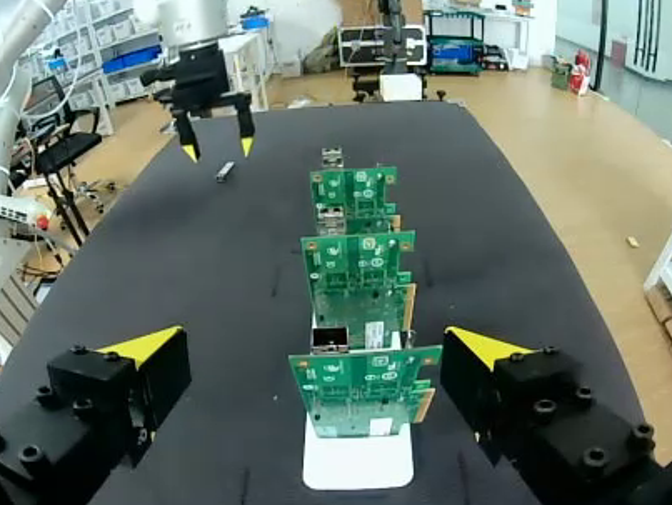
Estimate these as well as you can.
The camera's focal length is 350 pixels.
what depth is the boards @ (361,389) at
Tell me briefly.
0.164 meters, roughly.

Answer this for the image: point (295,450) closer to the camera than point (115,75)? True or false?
True.

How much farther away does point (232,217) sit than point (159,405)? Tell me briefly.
Around 0.392 meters, I think.

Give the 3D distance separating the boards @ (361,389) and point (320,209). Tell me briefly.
Around 0.152 meters, point to point.

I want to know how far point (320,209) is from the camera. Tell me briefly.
Around 0.275 meters.

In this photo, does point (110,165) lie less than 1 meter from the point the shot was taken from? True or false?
False.

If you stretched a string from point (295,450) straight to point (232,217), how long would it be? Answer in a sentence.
The distance is about 0.329 meters.

